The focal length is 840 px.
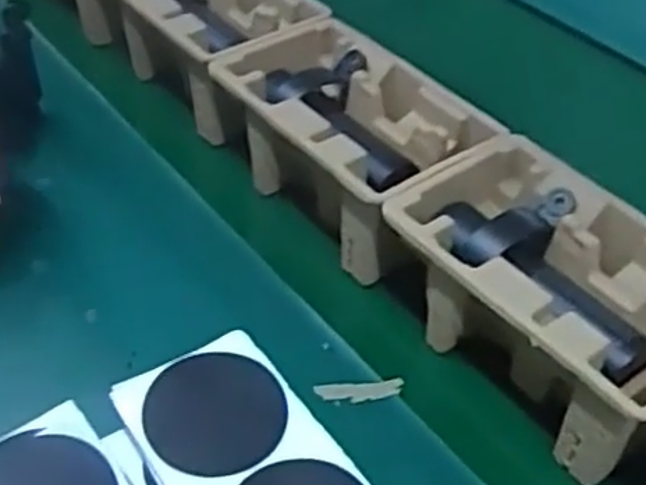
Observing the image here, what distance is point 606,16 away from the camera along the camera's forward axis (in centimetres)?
107.6

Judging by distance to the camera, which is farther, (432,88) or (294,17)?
(294,17)

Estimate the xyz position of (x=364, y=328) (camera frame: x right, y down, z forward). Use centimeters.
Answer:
(3.2, 6.8, 67.0)

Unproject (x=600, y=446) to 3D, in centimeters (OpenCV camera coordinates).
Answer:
(17.4, 12.8, 54.3)

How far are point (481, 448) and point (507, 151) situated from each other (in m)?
0.228

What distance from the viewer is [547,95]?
1169mm

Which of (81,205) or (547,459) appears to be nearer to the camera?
(547,459)

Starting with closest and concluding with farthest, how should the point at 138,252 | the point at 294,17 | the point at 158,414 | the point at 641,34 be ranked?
the point at 158,414 < the point at 138,252 < the point at 294,17 < the point at 641,34

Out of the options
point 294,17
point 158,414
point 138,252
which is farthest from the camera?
point 294,17

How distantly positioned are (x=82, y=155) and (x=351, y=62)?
26.7 centimetres

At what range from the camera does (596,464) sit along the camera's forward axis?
1.838 ft

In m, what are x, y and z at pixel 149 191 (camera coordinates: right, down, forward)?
(-0.157, -0.046, 0.751)

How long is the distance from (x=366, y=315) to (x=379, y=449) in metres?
0.128

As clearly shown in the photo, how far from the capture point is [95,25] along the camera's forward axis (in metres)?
0.924

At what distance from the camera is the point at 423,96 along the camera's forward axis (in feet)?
2.339

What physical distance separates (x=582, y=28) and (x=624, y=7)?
5.6 cm

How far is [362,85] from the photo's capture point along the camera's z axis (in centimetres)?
72.4

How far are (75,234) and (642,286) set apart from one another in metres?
0.454

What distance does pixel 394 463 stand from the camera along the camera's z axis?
578 millimetres

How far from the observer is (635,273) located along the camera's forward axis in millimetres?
611

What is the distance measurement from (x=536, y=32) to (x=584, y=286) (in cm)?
61.1

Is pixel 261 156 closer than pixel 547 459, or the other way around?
pixel 547 459

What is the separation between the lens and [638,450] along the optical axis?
0.596m
